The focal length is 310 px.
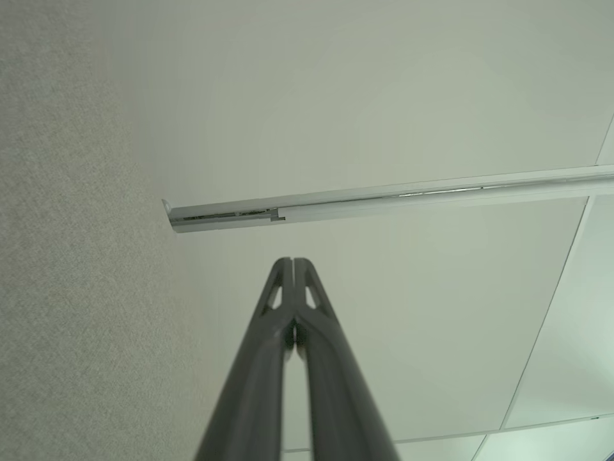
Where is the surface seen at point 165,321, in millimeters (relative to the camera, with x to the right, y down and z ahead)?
(-154, 99, 334)

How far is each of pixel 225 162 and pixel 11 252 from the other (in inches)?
21.75

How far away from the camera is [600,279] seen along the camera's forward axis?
90.2cm

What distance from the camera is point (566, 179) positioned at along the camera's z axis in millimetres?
764

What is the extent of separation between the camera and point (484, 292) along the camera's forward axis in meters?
0.905

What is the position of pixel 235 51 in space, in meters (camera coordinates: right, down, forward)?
(-0.133, -0.335, 0.592)

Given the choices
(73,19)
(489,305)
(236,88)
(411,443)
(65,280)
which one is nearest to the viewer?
(65,280)

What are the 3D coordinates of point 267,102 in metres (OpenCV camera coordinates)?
(-0.079, -0.258, 0.641)

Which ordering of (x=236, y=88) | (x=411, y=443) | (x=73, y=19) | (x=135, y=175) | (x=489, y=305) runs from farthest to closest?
(x=411, y=443), (x=489, y=305), (x=236, y=88), (x=135, y=175), (x=73, y=19)

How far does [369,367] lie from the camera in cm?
101.0

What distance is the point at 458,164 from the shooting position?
0.738 meters

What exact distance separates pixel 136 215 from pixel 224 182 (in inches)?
16.16

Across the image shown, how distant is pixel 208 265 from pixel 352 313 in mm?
428

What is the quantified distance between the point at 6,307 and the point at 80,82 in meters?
0.191

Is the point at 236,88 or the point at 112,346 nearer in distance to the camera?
the point at 112,346

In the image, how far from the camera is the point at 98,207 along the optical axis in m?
0.248

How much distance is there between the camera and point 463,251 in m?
0.834

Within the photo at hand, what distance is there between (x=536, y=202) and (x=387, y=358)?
0.617 m

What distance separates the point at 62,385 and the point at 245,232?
58.8 centimetres

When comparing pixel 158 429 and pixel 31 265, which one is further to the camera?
pixel 158 429

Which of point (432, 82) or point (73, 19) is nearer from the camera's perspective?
point (73, 19)

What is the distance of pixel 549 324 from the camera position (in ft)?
3.203

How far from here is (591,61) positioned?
0.648m
